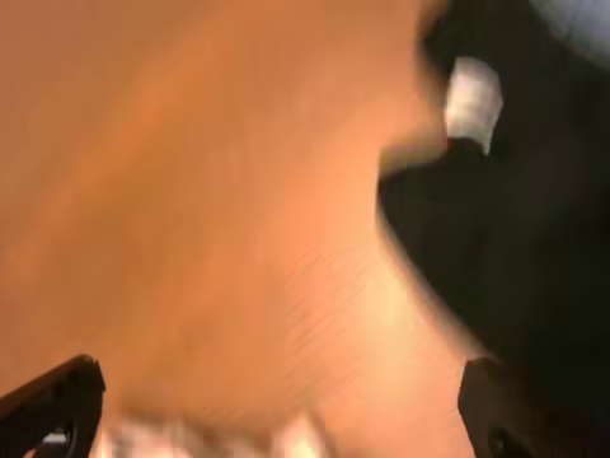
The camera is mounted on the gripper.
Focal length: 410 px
From where the picture was taken, the black garment at [566, 218] is about 26.1 cm away.
The lateral move that lines the hand up with the black garment at [566, 218] is 18.1 cm to the right.
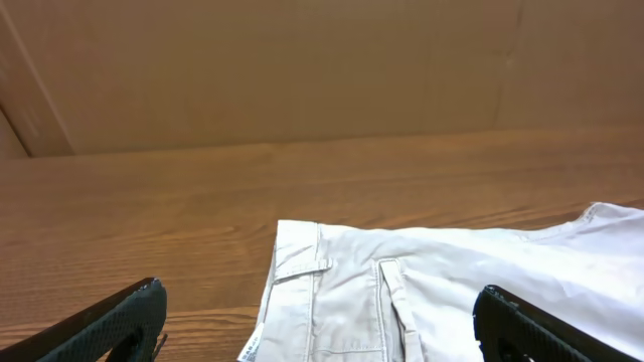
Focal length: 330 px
From where the picture was taken, the shorts at [423, 292] is about 26.2 cm away.
The lateral move that lines the hand up with the shorts at [423, 292] is 8.1 cm to the right.
